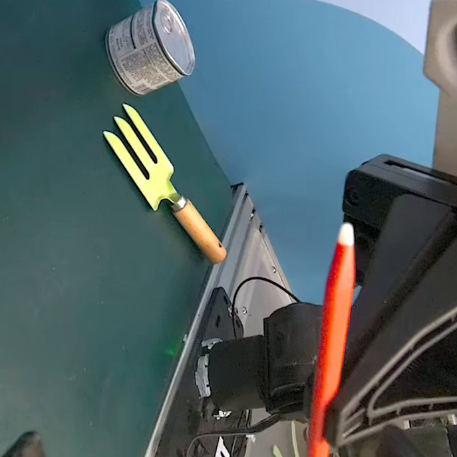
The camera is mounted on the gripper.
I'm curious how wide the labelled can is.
0.085 meters
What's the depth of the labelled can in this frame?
0.418 meters
